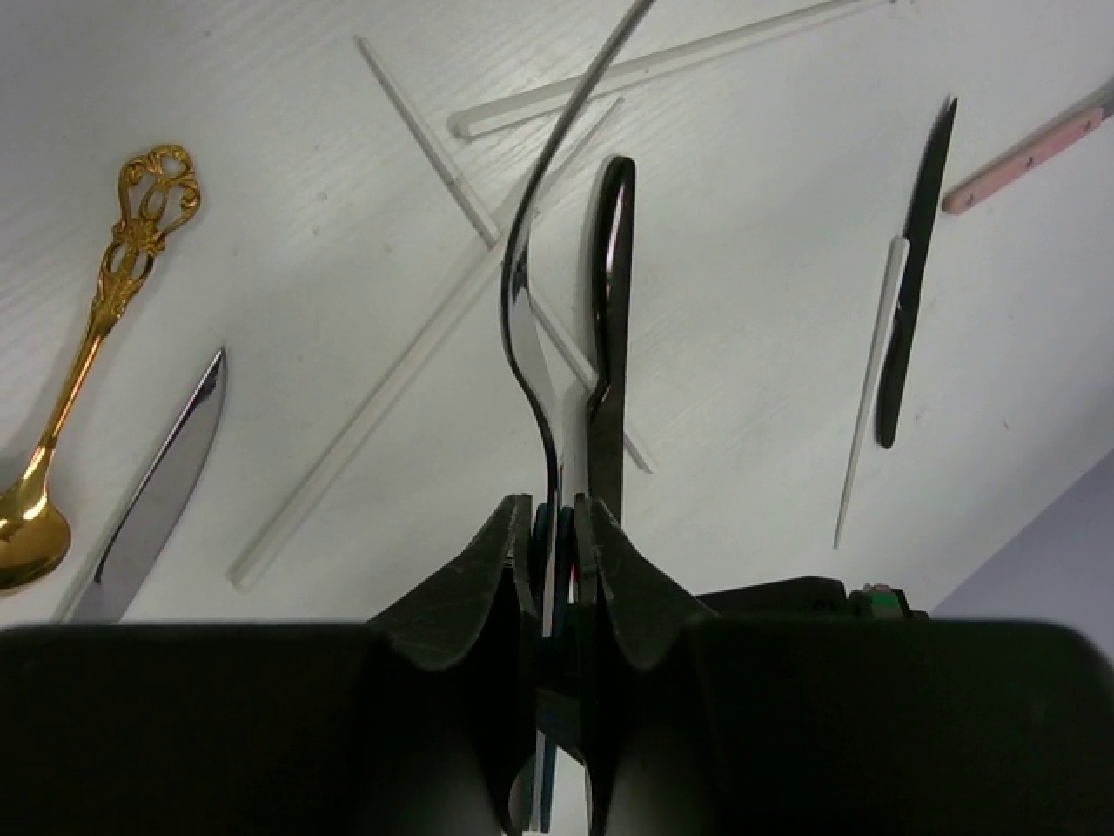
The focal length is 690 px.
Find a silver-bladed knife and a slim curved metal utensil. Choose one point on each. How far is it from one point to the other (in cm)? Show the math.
Silver-bladed knife: at (159, 490), depth: about 23.1 cm
Slim curved metal utensil: at (519, 321), depth: about 27.4 cm
Offset in the image plane: about 13.6 cm
Depth offset = 27.4 - 23.1 = 4.3 cm
Straight-line distance = sqrt(offset in the image plane^2 + depth offset^2) = sqrt(13.6^2 + 4.3^2) = 14.3 cm
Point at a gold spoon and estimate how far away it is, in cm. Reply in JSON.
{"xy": [79, 366], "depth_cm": 20.1}
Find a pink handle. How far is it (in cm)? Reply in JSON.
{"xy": [1036, 157], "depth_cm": 38.8}
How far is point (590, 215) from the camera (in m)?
0.268
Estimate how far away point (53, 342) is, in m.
0.198
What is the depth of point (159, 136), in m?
0.188
